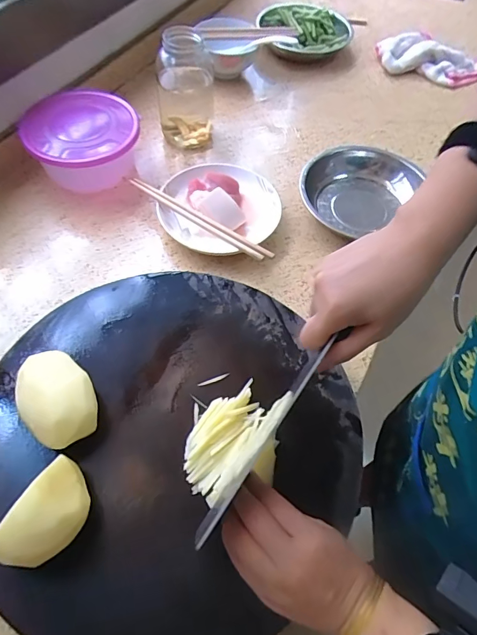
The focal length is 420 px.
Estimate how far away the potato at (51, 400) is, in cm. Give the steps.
Endpoints: (56, 350), (56, 450)
Real size: about 9.2 cm
Size in the image = 450 - 350 = 100 px
Depth = focal length * real size / size in the image = 420 * 9.2 / 100 = 38.6 cm
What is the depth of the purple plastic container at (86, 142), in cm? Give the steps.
Endpoints: (17, 132), (139, 132)
Real size: about 18.0 cm
Size in the image = 139 - 17 = 122 px
Depth = focal length * real size / size in the image = 420 * 18.0 / 122 = 62.0 cm
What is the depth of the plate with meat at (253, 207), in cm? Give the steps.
Endpoints: (156, 209), (282, 209)
Real size: about 18.3 cm
Size in the image = 282 - 156 = 126 px
Depth = focal length * real size / size in the image = 420 * 18.3 / 126 = 61.0 cm
